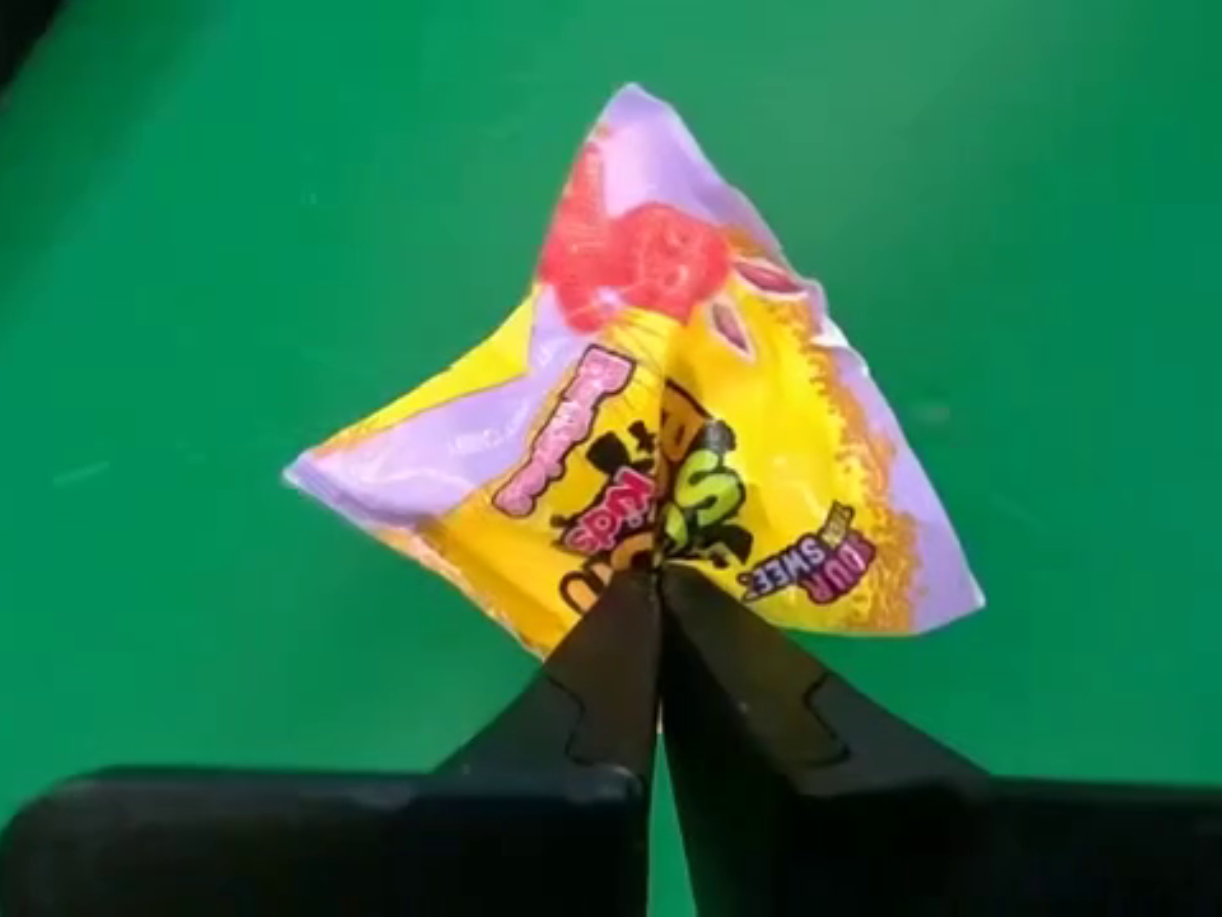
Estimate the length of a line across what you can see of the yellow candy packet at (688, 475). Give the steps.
Physical size ≈ 5.7 cm
Endpoints: (534, 652), (831, 313)
Size in the image = √((831 − 534)² + (652 − 313)²) = 451 px
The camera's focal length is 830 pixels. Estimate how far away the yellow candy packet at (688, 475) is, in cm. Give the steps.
Distance from the camera = focal length × physical size ÷ size in the image = 830 × 5.7 ÷ 451 = 10.5 cm
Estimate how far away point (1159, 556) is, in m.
0.128
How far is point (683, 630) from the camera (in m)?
0.084
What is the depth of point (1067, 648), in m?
0.129
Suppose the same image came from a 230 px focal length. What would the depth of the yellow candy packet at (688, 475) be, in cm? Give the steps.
Distance from the camera = focal length × physical size ÷ size in the image = 230 × 5.7 ÷ 451 = 2.9 cm
